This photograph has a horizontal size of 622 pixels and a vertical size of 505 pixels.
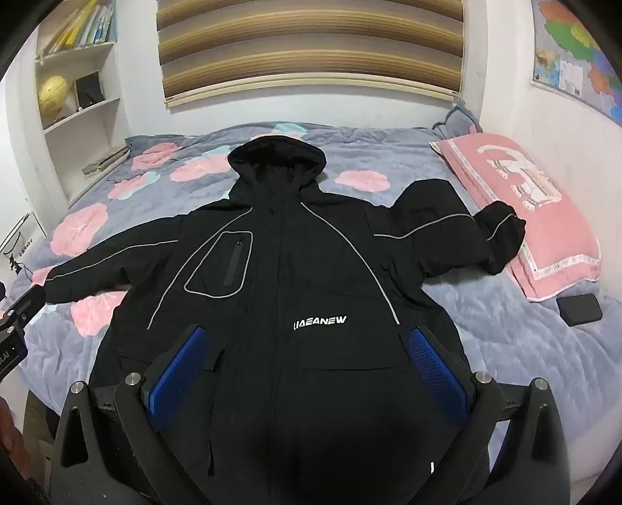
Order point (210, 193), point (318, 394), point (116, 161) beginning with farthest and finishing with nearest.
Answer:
point (116, 161) → point (210, 193) → point (318, 394)

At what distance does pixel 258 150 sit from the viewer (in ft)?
2.049

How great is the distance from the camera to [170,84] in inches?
29.55

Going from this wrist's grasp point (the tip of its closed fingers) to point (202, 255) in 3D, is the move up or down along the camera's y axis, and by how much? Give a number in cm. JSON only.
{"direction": "up", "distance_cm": 4.2}

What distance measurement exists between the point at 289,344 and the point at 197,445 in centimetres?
17.8

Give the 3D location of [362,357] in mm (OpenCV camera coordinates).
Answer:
(64, 119, 262)

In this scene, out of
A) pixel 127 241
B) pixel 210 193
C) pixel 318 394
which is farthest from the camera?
pixel 210 193

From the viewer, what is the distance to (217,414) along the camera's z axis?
0.723 feet

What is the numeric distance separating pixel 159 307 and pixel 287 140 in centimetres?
52.6

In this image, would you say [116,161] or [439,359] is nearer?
[439,359]

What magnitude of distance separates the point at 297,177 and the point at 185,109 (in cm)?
80.5

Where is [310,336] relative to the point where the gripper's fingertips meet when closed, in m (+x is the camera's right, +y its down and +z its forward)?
(0.000, 0.062, 0.159)

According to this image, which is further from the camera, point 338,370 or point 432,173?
point 432,173

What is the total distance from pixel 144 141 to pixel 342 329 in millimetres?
1325

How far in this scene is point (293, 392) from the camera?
0.243 metres

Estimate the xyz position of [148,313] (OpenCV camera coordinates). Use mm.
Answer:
(-259, 90, 316)

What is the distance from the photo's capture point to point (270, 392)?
24.5 cm

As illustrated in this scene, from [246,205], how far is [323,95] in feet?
2.258

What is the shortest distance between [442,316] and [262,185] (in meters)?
0.493

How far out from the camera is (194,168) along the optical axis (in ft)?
2.409

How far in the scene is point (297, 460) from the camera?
0.581ft

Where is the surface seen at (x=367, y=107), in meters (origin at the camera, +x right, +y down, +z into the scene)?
(0.258, -0.660, 0.874)

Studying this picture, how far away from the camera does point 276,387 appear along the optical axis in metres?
0.250

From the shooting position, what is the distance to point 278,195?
0.556m

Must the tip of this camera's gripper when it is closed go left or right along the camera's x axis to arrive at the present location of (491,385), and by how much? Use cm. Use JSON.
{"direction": "right", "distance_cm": 6.3}

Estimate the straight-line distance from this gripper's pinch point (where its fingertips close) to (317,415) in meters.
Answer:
0.160

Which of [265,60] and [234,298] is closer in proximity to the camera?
[234,298]
